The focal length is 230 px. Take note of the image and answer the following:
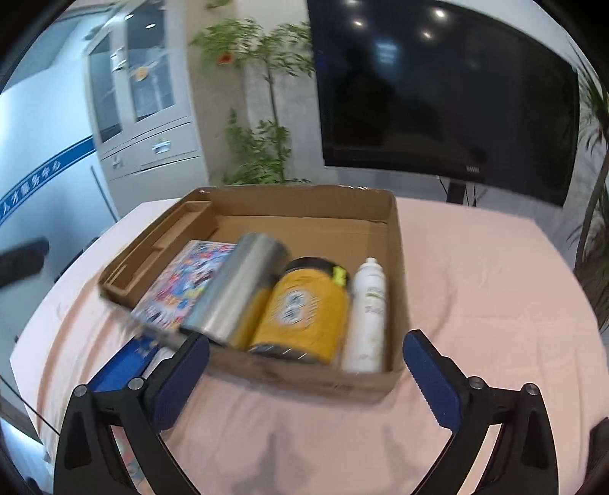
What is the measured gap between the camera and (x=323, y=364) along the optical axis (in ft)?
0.726

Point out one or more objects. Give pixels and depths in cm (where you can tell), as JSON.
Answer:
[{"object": "white spray bottle", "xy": [367, 316], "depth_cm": 27.1}, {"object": "cardboard box", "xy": [392, 213]}, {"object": "pink-covered desk", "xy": [476, 289], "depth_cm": 34.1}]

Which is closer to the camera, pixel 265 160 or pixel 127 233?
pixel 127 233

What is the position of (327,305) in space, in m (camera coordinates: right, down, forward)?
(0.027, 0.050, 0.257)

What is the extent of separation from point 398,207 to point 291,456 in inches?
22.91

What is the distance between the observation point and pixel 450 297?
1.116 ft

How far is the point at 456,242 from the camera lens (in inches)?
17.42

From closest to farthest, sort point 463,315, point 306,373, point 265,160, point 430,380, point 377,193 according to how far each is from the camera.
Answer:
point 430,380 < point 306,373 < point 463,315 < point 377,193 < point 265,160

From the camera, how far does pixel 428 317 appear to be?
32.0 centimetres

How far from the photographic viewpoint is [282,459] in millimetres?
196

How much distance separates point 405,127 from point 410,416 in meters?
0.843

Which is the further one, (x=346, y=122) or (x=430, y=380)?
(x=346, y=122)

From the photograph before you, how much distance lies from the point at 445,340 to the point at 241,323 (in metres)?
0.287

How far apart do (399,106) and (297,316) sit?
78.8 centimetres

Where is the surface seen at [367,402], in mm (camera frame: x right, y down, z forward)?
(79, 175, 242)

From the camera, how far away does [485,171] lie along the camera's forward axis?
26.11 inches

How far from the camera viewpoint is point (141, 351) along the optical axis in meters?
0.280

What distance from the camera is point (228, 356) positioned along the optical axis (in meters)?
0.233
